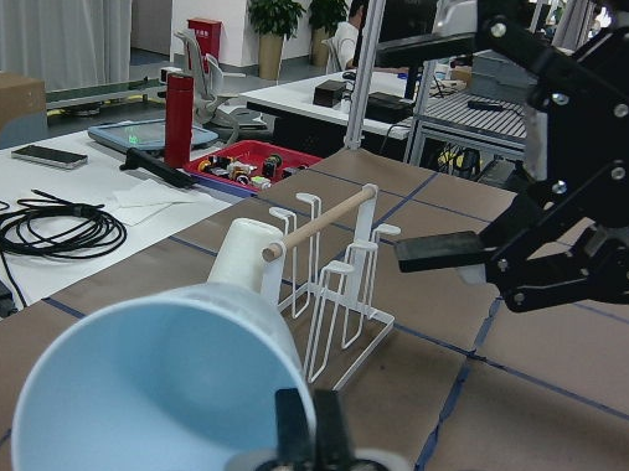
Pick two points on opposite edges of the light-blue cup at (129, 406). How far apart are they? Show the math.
Real size ≈ 7.8 cm
Edges: (13, 436), (299, 364)
Size in the image = √((299 - 13)² + (436 - 364)²) = 295 px
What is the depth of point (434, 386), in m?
0.65
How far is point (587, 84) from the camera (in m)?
0.23
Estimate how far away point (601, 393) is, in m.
0.67
